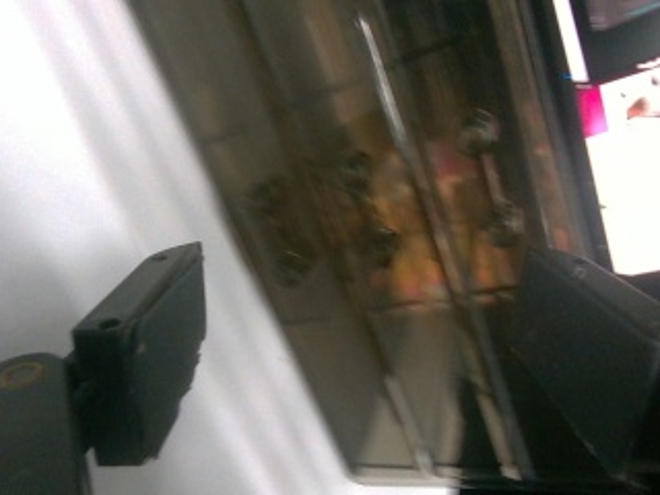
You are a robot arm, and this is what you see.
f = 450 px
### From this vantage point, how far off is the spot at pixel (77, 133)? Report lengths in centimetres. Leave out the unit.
11.2

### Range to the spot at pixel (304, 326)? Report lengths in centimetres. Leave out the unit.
16.6

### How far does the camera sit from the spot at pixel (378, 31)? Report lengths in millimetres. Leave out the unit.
118

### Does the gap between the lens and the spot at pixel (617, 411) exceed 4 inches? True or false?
False.

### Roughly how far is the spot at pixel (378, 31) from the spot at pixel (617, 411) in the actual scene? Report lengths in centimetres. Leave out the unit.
10.0

